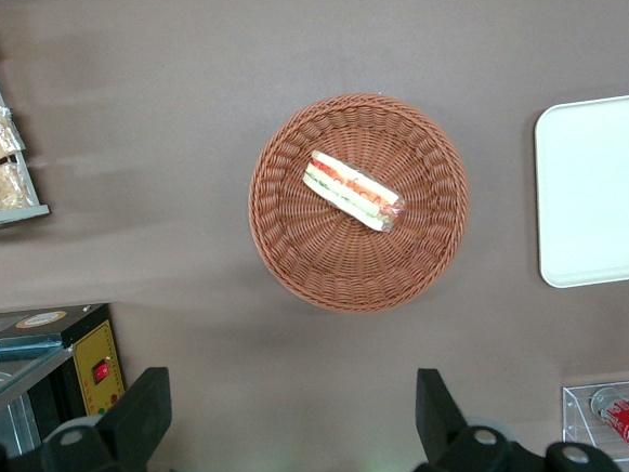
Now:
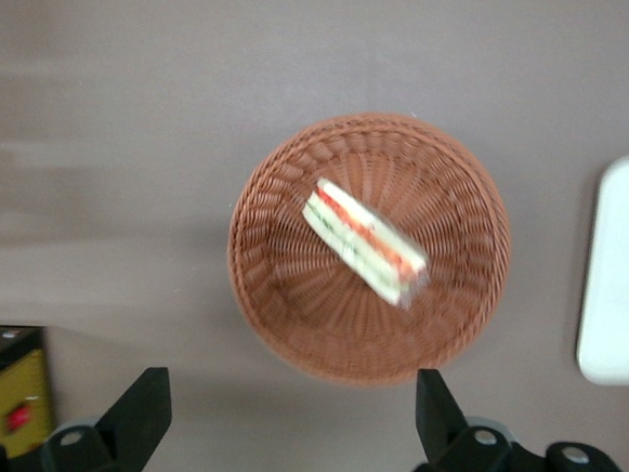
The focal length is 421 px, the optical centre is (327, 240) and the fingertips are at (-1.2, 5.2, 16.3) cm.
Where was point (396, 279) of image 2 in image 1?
[378, 212]
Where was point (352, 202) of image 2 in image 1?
[339, 164]
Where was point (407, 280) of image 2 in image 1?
[387, 212]
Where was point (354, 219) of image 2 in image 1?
[342, 175]
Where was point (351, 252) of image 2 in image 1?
[343, 200]
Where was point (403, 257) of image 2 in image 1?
[382, 195]
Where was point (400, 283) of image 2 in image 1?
[381, 214]
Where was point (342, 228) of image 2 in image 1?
[334, 184]
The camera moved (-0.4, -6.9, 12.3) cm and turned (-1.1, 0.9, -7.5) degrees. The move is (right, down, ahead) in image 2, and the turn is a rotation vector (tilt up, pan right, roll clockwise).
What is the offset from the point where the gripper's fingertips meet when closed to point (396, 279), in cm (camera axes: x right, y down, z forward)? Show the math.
Match in image 1: (378, 212)
Lens distortion: small
With the camera's turn undone = (378, 212) rotated by (1.1, -0.9, 7.5) degrees = (375, 210)
Shift in y = 210 - 279 = -69 px
Pixels from centre = 210 - 240 = -30 px
Depth = (focal length * move down - pixels from centre * move ahead) / shift = (421 * (-6.9) - (-30) * 12.3) / (-69) = (-2904.9 - (-369)) / (-69) = -2535.9 / (-69) = 36.8 cm
Right of the camera = (x - centre x) * depth / focal length = (396 - 327) * 36.8 / 421 = 6.0 cm
Down from the camera = (y - centre y) * depth / focal length = (279 - 240) * 36.8 / 421 = 3.4 cm
Offset = (right, down, depth) - fingertips = (6.0, 3.4, 36.8) - (-1.2, 5.2, 16.3) = (7.2, -1.8, 20.5) cm
Would the fingertips close on that exact spot? no
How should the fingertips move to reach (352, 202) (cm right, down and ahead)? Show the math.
Match in image 1: (339, 164)
Lens distortion: small
With the camera's turn undone = (339, 164) rotated by (1.1, -0.9, 7.5) degrees = (343, 157)
Shift in y = 157 - 202 = -45 px
Pixels from centre = 157 - 240 = -83 px
Depth = (focal length * move down - pixels from centre * move ahead) / shift = (421 * (-6.9) - (-83) * 12.3) / (-45) = (-2904.9 - (-1020.9)) / (-45) = -1884 / (-45) = 41.9 cm
Right of the camera = (x - centre x) * depth / focal length = (352 - 327) * 41.9 / 421 = 2.5 cm
Down from the camera = (y - centre y) * depth / focal length = (202 - 240) * 41.9 / 421 = -3.8 cm
Offset = (right, down, depth) - fingertips = (2.5, -3.8, 41.9) - (-1.2, 5.2, 16.3) = (3.7, -9.0, 25.6) cm
Would the fingertips close on that exact spot? no
